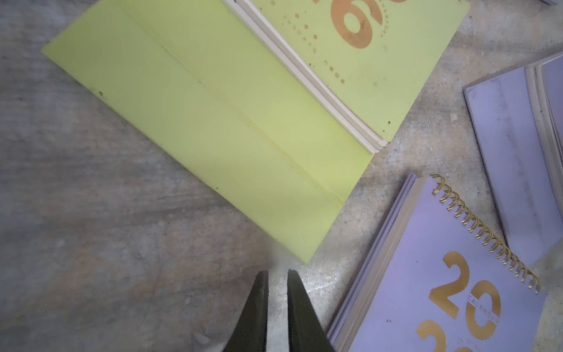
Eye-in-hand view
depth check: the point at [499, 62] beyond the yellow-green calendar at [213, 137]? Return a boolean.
True
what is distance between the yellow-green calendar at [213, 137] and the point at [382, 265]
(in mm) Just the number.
114
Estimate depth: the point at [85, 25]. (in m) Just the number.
0.089
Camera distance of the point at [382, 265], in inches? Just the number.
4.4
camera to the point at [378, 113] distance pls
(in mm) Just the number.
119
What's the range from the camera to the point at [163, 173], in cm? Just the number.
9.6
